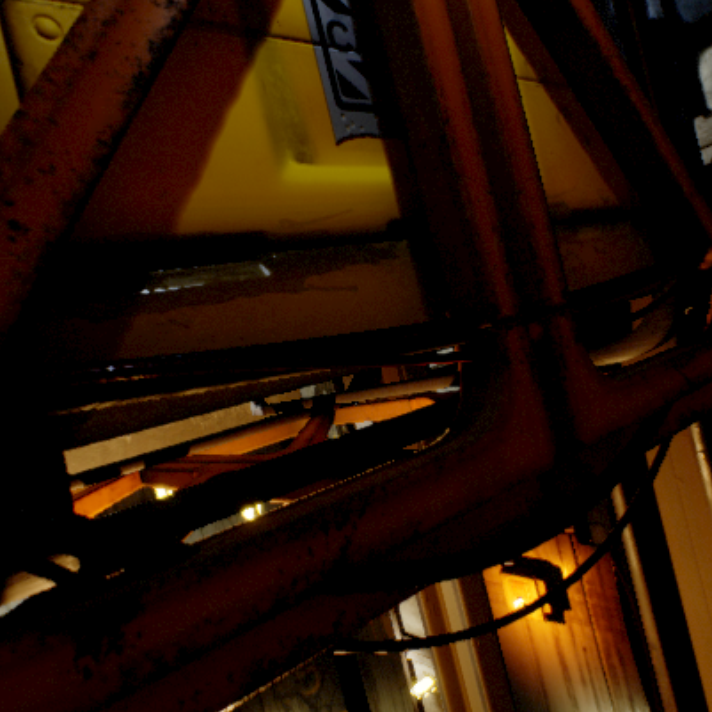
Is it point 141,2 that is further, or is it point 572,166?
point 572,166

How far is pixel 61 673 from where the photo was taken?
0.55 meters

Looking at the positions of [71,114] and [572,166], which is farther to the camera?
[572,166]

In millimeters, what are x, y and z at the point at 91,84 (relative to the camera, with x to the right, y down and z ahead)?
(-300, -309, 650)

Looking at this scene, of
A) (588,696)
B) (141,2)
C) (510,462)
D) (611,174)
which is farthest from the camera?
(588,696)

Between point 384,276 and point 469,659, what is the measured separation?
156 inches

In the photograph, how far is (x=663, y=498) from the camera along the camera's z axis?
2.78m

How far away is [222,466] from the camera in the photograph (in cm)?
221

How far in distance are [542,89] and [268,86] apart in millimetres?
843

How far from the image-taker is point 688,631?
2.81 m

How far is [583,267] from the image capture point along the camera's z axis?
148 cm

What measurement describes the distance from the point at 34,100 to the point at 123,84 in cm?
10

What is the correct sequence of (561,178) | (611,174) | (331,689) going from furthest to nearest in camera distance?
(331,689) → (611,174) → (561,178)

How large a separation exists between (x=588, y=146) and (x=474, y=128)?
708mm

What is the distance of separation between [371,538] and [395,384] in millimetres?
1993

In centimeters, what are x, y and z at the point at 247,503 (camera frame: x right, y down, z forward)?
(-25, 34, 132)

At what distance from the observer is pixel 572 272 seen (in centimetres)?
144

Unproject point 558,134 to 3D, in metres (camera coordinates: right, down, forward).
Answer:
(0.54, -0.58, 1.50)

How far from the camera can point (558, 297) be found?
112 cm

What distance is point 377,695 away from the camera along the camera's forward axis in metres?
10.4

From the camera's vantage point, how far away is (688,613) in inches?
110

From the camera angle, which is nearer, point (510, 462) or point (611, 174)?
point (510, 462)

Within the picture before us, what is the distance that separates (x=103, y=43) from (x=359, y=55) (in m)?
0.59
